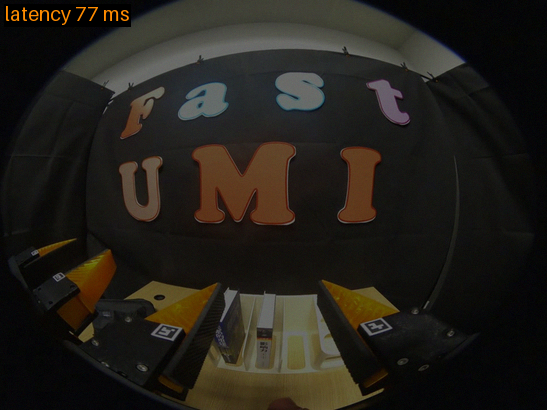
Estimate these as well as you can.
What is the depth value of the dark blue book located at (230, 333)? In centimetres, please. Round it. Approx. 29cm
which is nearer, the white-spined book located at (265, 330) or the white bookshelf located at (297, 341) The white-spined book
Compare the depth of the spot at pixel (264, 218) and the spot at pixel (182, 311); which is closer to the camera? The spot at pixel (182, 311)
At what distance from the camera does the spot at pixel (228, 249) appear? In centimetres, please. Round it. Approx. 65cm
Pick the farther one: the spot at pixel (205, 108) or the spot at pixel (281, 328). The spot at pixel (205, 108)
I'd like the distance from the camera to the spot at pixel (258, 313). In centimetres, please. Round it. Approx. 45cm
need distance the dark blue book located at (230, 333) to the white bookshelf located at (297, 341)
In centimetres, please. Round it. Approx. 25cm
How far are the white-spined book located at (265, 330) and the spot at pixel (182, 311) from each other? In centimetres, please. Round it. Approx. 24cm
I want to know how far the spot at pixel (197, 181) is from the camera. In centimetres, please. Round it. Approx. 60cm
